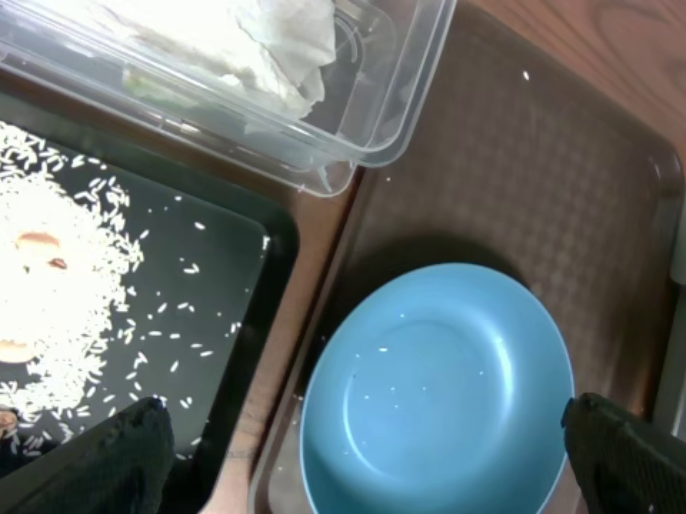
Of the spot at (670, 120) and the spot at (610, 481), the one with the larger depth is the spot at (670, 120).
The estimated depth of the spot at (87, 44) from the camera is twenty-one centimetres.
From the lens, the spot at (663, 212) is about forty-three centimetres away.
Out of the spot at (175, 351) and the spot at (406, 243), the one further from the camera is the spot at (406, 243).
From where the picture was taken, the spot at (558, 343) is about thirty-two centimetres away.
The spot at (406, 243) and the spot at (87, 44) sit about twenty-two centimetres from each other.
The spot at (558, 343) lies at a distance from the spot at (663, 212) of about twenty-one centimetres.
